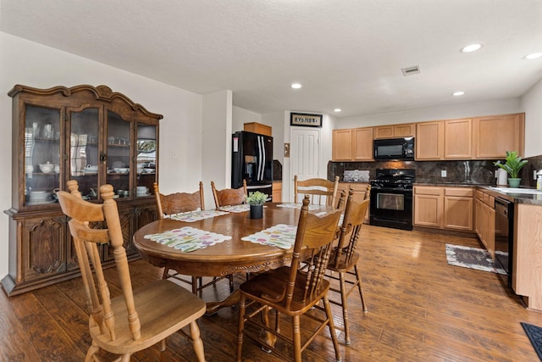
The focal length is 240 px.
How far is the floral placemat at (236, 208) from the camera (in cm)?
238.7
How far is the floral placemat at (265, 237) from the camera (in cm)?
143.2
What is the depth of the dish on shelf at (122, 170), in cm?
305.9
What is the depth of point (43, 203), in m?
2.387
